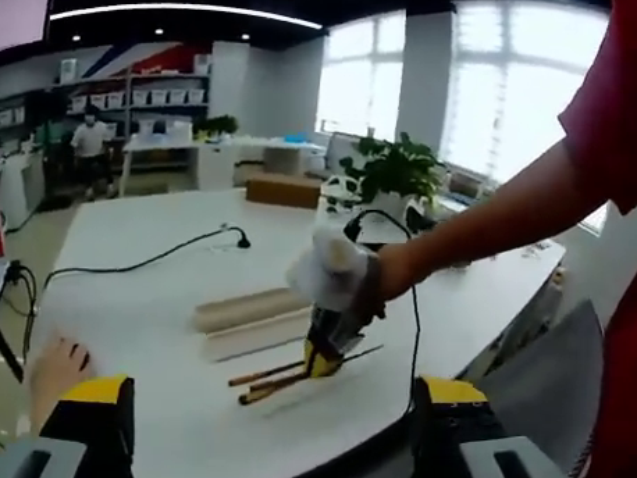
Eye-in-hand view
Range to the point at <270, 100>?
~575.5 cm

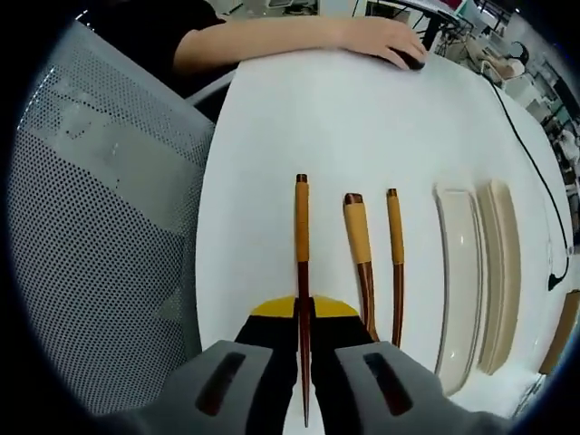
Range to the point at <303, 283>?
~13.4 cm

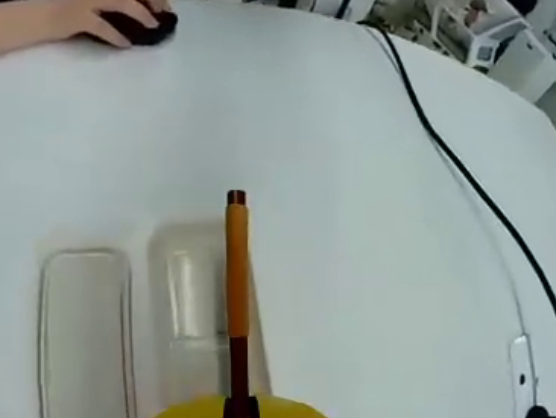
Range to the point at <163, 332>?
~15.1 cm

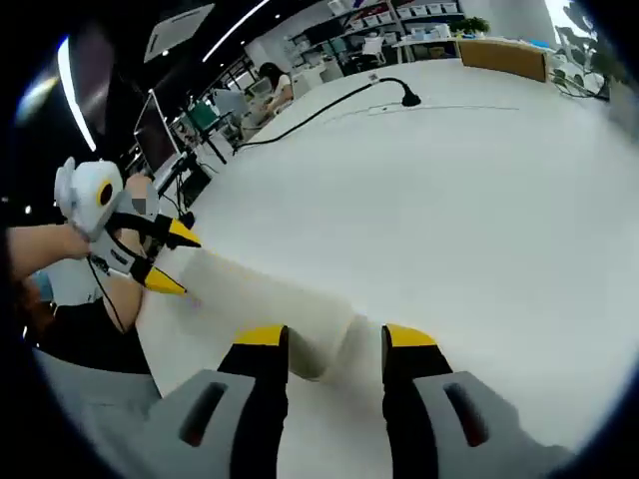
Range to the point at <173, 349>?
~19.2 cm

